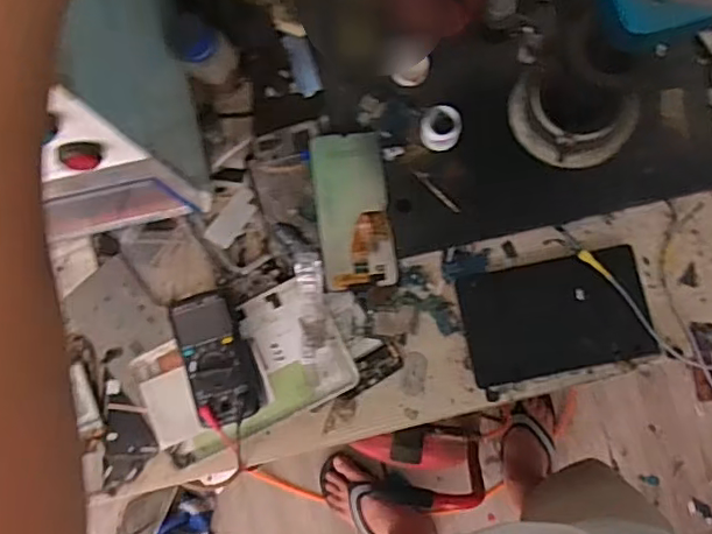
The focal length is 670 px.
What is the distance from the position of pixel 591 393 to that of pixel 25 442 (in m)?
1.258

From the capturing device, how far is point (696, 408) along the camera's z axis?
1.349 metres

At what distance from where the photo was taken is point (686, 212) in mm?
668

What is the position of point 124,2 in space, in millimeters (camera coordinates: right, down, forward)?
(-183, -208, 525)

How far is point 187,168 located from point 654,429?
1.131 meters

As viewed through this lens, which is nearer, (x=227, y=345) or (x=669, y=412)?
(x=227, y=345)

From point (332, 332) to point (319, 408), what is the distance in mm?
77

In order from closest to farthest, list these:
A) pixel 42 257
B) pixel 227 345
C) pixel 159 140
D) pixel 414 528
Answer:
pixel 42 257 < pixel 159 140 < pixel 227 345 < pixel 414 528

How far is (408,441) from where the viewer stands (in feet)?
3.234

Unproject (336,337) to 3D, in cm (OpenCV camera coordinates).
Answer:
(-2.0, 7.0, 66.3)

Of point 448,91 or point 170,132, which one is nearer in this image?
point 170,132

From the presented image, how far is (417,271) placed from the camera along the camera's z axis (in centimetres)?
68.1

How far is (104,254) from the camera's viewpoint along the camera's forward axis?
2.309 feet

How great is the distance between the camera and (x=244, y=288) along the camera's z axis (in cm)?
68.0

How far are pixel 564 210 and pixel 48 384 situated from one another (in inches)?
21.30

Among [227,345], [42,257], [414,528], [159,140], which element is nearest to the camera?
[42,257]

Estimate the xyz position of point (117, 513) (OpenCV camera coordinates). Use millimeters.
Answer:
(-381, 393, 1059)

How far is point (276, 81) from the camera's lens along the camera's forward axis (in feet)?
2.341

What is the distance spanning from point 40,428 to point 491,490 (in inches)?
48.20

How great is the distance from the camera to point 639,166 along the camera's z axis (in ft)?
2.184

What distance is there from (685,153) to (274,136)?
0.414 meters

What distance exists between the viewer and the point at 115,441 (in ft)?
2.214

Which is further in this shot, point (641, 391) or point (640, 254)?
point (641, 391)
